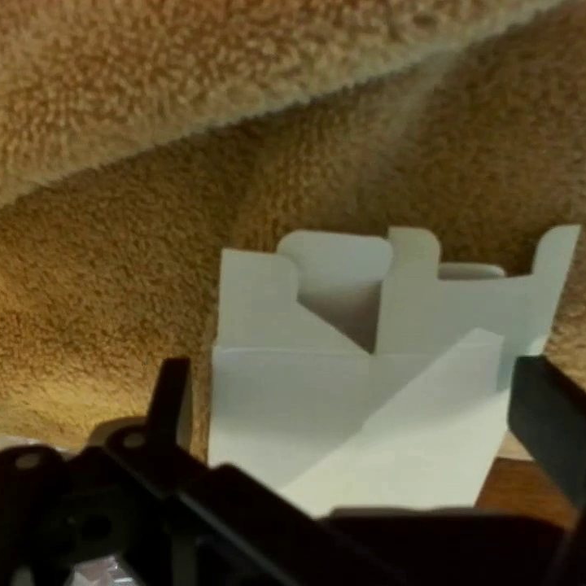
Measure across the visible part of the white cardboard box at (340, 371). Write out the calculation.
Physical size ≈ 7.9 cm
Edges: (211, 373), (513, 369)
Size in pixels = √((513 - 211)² + (373 - 369)²) = 302 px
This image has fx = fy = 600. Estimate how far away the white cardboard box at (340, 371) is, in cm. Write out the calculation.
Depth = focal length · physical size / size in pixels = 600 · 7.9 / 302 = 15.7 cm
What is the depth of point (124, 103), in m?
0.12
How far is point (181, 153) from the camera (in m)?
0.15
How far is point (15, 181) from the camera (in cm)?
13.3
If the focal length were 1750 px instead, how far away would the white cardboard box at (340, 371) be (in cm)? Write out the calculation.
Depth = focal length · physical size / size in pixels = 1750 · 7.9 / 302 = 45.8 cm
